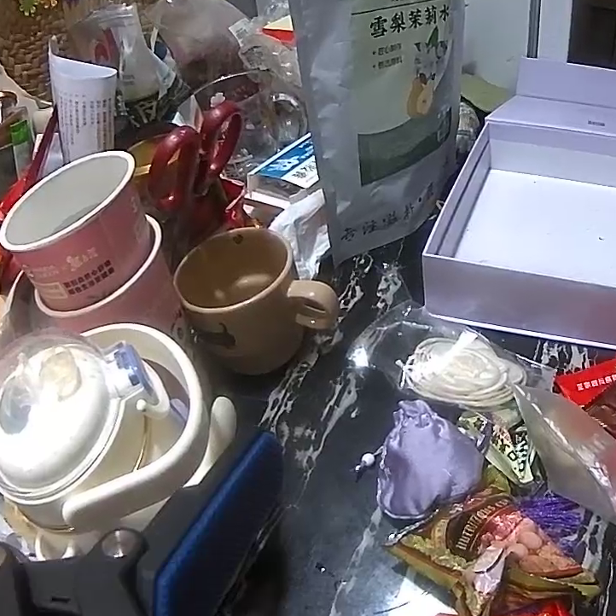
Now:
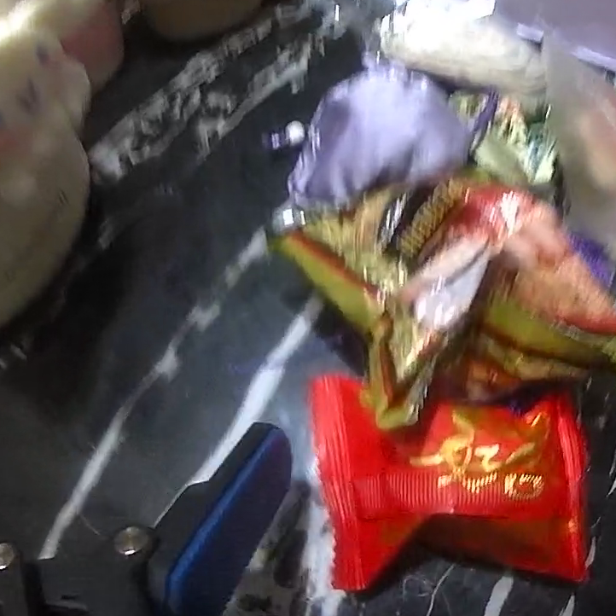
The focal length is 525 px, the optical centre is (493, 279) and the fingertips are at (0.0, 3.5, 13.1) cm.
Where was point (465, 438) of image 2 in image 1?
out of view
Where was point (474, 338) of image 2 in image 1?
[506, 585]
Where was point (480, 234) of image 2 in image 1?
[498, 539]
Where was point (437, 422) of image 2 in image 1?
out of view
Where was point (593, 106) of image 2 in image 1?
[551, 428]
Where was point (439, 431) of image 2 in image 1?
out of view
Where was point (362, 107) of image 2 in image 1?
[414, 457]
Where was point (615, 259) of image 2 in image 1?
[581, 506]
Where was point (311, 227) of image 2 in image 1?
[407, 541]
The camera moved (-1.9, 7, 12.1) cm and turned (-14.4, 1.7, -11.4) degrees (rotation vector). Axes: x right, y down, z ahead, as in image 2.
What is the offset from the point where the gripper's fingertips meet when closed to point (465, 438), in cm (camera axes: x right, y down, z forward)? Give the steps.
Same point in image 1: out of view, so can't triangulate
Depth ≈ 11.4 cm
Right of the camera = (x - centre x) * depth / focal length = (465 - 493) * 11.4 / 525 = -0.6 cm
Down from the camera = (y - centre y) * depth / focal length = (438 - 279) * 11.4 / 525 = 3.5 cm
From the fingertips = (right, down, depth) - fingertips = (-0.6, 3.5, 11.4) - (0.0, 3.5, 13.1) = (-0.6, 0.0, -1.7) cm
Between the fingers? yes
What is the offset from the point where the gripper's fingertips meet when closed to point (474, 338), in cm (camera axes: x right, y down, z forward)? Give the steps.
Same point in image 1: (506, 585)
Lens distortion: too large to triangulate
Depth ≈ 12.1 cm
Right of the camera = (x - centre x) * depth / focal length = (474 - 493) * 12.1 / 525 = -0.4 cm
Down from the camera = (y - centre y) * depth / focal length = (338 - 279) * 12.1 / 525 = 1.4 cm
From the fingertips = (right, down, depth) - fingertips = (-0.4, 1.4, 12.1) - (0.0, 3.5, 13.1) = (-0.4, -2.1, -1.0) cm
Between the fingers? no
